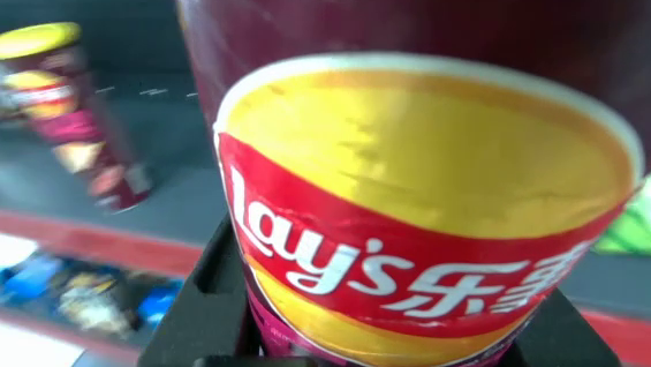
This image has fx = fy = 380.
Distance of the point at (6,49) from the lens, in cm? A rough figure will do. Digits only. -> 34
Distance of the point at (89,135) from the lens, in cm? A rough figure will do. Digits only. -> 40
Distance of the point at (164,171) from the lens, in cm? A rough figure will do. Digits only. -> 53
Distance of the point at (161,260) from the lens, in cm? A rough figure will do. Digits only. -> 43
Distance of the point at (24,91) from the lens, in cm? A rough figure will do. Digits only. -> 36
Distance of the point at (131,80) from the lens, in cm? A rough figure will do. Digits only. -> 70
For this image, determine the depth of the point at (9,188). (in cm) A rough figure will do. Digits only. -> 54
